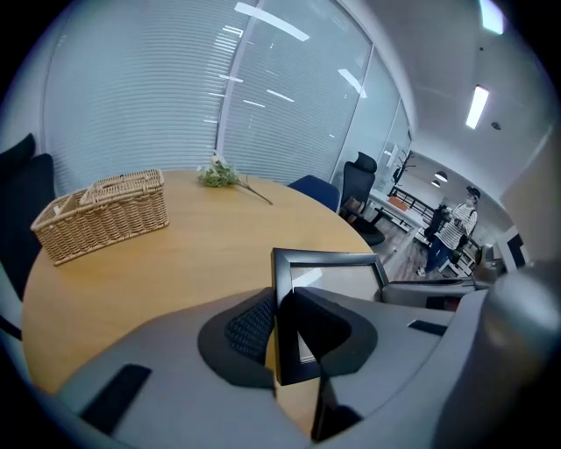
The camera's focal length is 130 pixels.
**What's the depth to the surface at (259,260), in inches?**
Approximately 9.5 inches

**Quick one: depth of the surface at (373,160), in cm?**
Approximately 120.7 centimetres

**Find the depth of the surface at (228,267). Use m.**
Approximately 0.211 metres

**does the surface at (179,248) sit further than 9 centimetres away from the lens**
Yes

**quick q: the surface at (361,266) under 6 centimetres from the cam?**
No

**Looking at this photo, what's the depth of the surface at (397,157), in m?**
Approximately 1.954 metres

